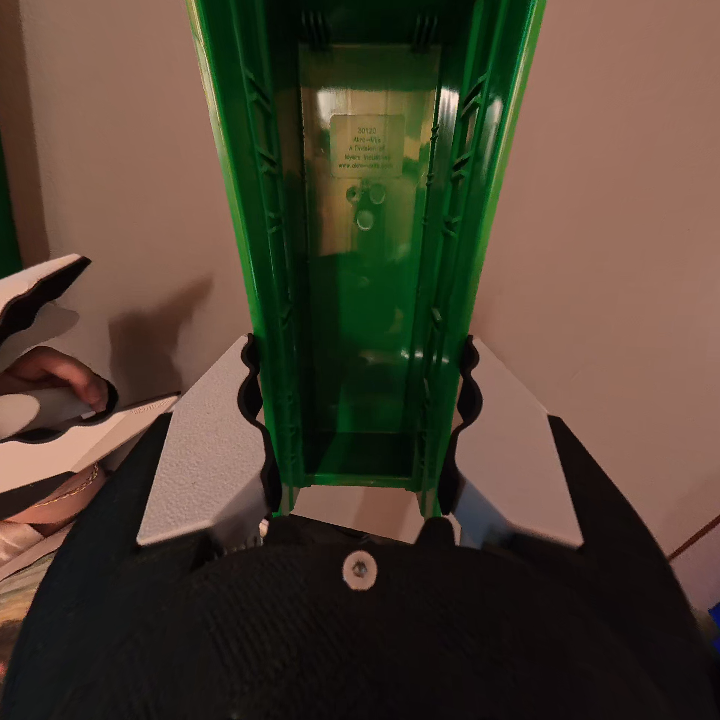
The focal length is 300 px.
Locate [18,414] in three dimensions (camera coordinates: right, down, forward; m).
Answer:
(-0.207, 0.033, 0.183)

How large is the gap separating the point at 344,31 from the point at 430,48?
0.042 meters

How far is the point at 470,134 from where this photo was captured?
121mm

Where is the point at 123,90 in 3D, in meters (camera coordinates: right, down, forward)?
(-0.161, -0.183, 0.206)

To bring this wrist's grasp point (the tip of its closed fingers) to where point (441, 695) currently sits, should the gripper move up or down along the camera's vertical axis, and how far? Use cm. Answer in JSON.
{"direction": "down", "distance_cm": 5.7}

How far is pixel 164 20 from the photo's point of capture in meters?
0.188

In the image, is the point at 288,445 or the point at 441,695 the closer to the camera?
the point at 441,695

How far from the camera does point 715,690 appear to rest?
0.513 m

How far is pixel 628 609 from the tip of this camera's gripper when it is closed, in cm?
12.5

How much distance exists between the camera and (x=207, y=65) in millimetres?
93

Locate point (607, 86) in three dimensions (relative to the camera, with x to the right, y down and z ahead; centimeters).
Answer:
(15.0, -16.6, 18.4)

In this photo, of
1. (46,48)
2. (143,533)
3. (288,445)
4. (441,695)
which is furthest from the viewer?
(46,48)

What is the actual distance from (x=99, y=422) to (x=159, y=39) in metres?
0.239

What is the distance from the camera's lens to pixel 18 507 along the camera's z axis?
0.523 feet

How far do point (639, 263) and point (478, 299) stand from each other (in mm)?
115

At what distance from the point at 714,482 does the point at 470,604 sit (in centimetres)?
43.9

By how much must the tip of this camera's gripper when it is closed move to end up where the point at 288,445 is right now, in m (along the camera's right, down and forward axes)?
(-0.041, 0.063, 0.021)

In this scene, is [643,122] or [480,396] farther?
[643,122]

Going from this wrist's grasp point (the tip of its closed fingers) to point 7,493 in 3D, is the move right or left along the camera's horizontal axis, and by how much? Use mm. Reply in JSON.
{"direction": "left", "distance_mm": 183}

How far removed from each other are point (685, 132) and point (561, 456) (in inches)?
10.04

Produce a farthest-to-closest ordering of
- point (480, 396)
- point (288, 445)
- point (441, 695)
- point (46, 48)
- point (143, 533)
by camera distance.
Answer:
point (46, 48) > point (288, 445) > point (480, 396) > point (143, 533) > point (441, 695)

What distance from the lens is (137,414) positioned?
0.161m

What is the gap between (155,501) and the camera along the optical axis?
2.50 inches

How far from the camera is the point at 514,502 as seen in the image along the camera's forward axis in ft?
0.210

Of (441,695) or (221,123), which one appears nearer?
(441,695)

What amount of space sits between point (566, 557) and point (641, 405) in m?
0.311

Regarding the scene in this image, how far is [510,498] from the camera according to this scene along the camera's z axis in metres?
0.064
